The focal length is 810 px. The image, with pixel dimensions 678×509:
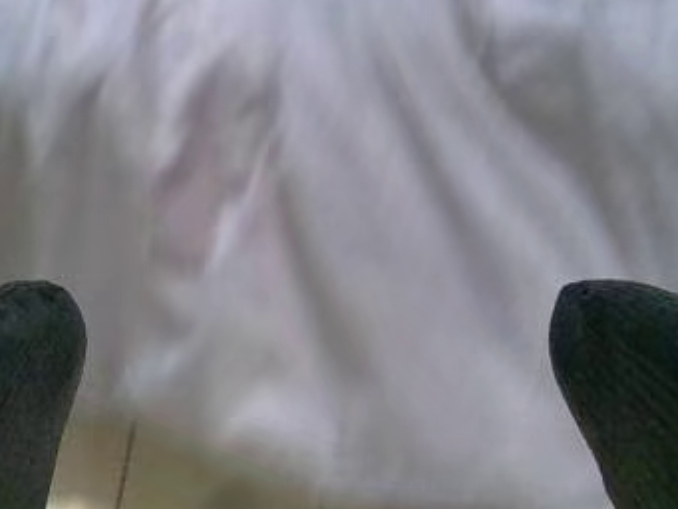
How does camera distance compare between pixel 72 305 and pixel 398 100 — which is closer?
pixel 72 305

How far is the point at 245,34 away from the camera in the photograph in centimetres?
35.4

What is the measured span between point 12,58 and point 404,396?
0.839 feet

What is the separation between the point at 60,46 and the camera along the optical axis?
0.377m

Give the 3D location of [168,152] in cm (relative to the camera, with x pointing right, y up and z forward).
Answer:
(-8.2, 4.9, 37.8)

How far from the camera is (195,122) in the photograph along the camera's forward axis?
371 mm

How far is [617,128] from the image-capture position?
0.395 m

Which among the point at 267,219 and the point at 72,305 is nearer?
the point at 72,305

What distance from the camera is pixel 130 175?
0.386 m

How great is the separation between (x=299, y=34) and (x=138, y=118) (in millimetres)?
83

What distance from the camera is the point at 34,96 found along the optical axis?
0.385m

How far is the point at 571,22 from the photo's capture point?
1.220ft

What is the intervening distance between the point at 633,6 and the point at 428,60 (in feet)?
0.304

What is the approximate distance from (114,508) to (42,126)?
449 mm

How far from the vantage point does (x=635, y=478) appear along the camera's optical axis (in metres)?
0.086

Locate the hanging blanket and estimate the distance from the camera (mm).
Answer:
(289, 140), 391 mm

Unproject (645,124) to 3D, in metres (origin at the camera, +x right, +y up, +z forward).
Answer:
(0.144, 0.062, 0.394)
